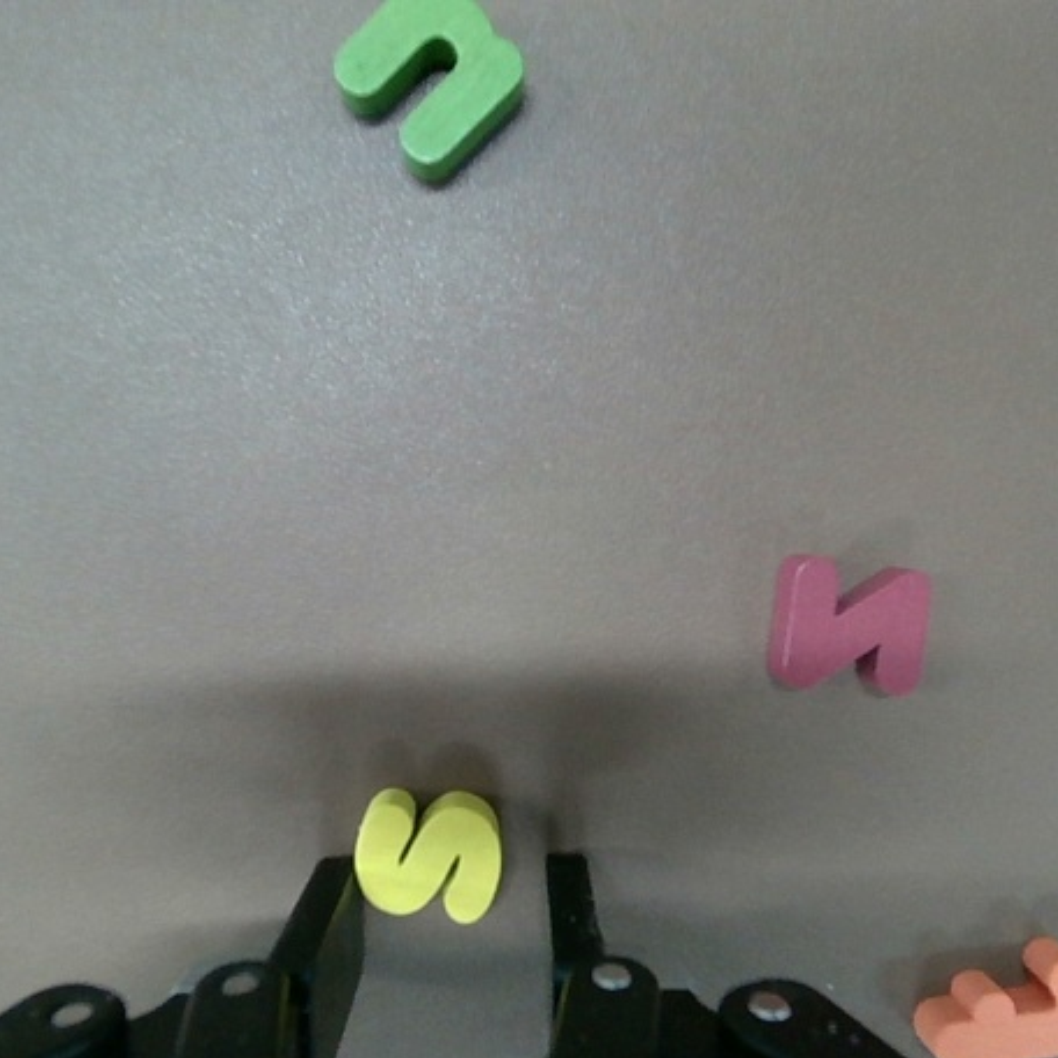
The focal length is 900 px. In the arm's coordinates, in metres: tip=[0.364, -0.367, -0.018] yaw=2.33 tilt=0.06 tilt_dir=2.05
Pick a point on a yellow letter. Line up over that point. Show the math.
Yellow letter: pixel (400, 875)
Where the gripper would land: (451, 907)
Gap right in the image ≈ -0.008 m
Gap up in the image ≈ 0.013 m
Image right, in the arm's axes = (cos(yaw), sin(yaw)) = (cos(2.33), sin(2.33)) = (-0.688, 0.725)
Image up, in the arm's axes = (-sin(yaw), cos(yaw)) = (-0.725, -0.688)
Move = gap right × image right + gap up × image up = -0.008 × (-0.688, 0.725) + 0.013 × (-0.725, -0.688) = (-0.004, -0.015) m
New position = tip + move = (0.364, -0.367) + (-0.004, -0.015) = (0.360, -0.382) m
Distance to move = √((-0.004)² + (-0.015)²) = 0.016 m
Lined up already (within 0.02 m)? 0.016 < 0.02, so yes
